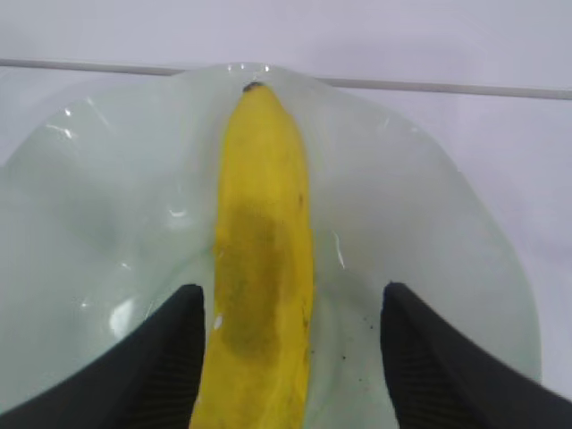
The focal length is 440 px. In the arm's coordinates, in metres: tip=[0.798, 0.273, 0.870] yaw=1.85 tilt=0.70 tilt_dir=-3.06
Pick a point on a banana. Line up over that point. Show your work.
Banana: pixel (264, 259)
Going straight down, the gripper lands at: (275, 322)
Offset right in the picture ~ -0.005 m
Offset up in the picture ~ 0.022 m
Picture right, in the arm's axes = (cos(yaw), sin(yaw)) = (cos(1.85), sin(1.85)) = (-0.276, 0.961)
Picture up, in the arm's axes = (-sin(yaw), cos(yaw)) = (-0.961, -0.276)
Move = offset right * picture right + offset up * picture up = -0.005 * (-0.276, 0.961) + 0.022 * (-0.961, -0.276) = (-0.020, -0.011) m
Goal = tip + move = (0.798, 0.273) + (-0.020, -0.011) = (0.778, 0.262) m
Length of the move = sqrt((-0.020)**2 + (-0.011)**2) = 0.023 m
Lined up before moving (within 0.02 m)? 0.023 >= 0.02, so no
